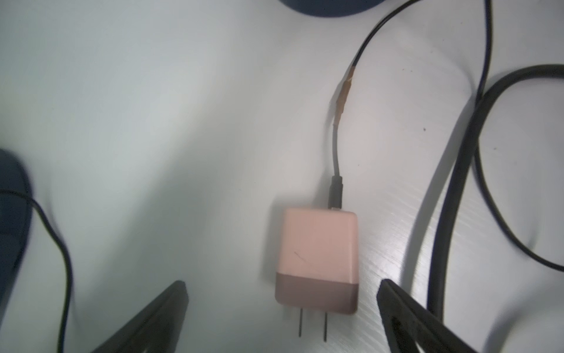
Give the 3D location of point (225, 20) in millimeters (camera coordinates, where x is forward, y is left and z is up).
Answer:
(171, 48, 125)

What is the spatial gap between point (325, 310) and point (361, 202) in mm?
63

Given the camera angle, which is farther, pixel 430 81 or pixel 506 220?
pixel 430 81

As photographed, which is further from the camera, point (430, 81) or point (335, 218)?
point (430, 81)

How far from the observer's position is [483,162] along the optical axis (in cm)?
12.2

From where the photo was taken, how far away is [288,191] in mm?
135

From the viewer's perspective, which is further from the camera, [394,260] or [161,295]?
[394,260]

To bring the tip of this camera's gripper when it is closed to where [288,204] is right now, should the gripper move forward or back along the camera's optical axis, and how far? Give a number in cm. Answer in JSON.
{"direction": "forward", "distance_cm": 3.8}

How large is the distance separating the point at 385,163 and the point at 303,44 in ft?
0.348

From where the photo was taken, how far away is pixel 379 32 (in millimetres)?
149

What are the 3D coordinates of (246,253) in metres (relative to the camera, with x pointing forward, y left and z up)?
(0.131, 0.024, -0.048)

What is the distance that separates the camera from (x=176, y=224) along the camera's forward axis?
14.1cm

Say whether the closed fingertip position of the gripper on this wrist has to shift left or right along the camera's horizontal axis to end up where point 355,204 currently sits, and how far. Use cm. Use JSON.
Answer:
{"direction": "right", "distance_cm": 4.8}

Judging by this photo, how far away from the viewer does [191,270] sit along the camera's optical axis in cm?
13.3

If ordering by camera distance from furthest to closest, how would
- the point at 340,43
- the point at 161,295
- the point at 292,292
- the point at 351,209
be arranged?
1. the point at 340,43
2. the point at 351,209
3. the point at 292,292
4. the point at 161,295

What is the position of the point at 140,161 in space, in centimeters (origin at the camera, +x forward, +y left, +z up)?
(15.5, 11.1, 1.1)

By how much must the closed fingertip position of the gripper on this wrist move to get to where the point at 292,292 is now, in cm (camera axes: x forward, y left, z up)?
(0.6, -0.5, -0.6)

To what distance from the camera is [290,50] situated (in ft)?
0.512

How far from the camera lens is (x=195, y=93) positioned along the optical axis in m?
0.160

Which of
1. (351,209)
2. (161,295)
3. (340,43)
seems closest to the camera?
(161,295)

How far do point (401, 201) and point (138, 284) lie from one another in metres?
0.184

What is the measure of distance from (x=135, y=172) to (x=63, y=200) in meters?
0.063

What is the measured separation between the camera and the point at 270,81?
0.153 meters

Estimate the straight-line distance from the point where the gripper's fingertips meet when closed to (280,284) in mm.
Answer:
8

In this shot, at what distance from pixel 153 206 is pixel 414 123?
19.2cm

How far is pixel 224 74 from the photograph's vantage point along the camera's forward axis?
16.0 centimetres

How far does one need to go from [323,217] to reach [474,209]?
9.4cm
